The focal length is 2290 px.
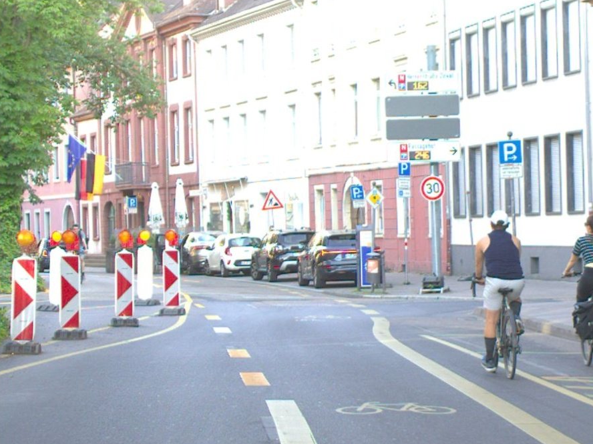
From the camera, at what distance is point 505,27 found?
2548 inches

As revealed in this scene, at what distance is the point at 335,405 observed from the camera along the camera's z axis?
758 inches

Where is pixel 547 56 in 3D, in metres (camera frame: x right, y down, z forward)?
(6.68, -4.38, 60.90)

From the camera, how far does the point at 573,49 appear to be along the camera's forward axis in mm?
58775

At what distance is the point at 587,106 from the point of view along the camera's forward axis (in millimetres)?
57309

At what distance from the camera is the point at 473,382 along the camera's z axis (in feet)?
73.3

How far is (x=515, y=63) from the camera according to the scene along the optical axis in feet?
208

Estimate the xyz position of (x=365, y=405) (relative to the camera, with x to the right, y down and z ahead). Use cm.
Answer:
(58, 154, 1927)

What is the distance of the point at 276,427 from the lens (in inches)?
672

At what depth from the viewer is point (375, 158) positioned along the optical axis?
7886 cm

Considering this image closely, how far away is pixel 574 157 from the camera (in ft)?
194

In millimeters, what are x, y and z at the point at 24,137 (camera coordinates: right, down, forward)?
(-6674, -2065, 56217)
